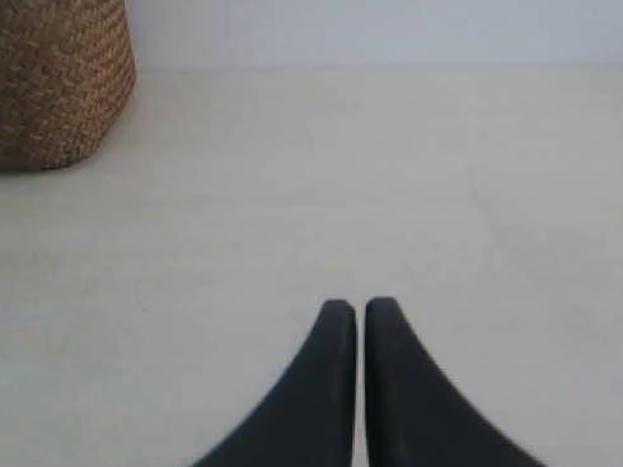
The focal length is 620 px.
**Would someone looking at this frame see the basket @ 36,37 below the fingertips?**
no

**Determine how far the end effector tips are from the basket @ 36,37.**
about 42.0 centimetres

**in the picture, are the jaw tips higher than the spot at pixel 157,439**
yes

